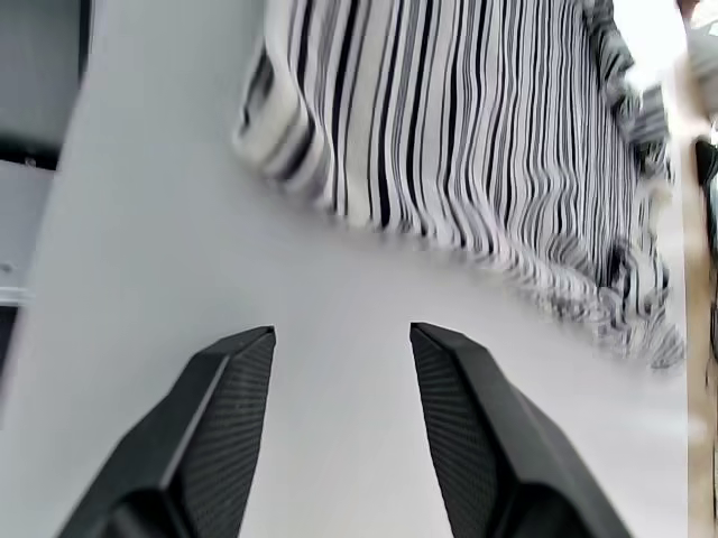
Operator: What is the depth value of the surface at (146, 228)?
(A) 31 mm (B) 55 mm (C) 97 mm (D) 18 mm
Robot: C
Operator: What's the camera depth reading for the surface at (185, 332)?
(A) 100 mm (B) 202 mm
Robot: A
Operator: Give the range difference of the surface at (580, 280) relative to the surface at (512, 149).
(A) 45 mm (B) 11 mm (C) 22 mm
Robot: A
Operator: Along the viewing direction, how far away is the surface at (611, 342)?
(A) 59 mm (B) 272 mm (C) 127 mm (D) 28 mm
Robot: B
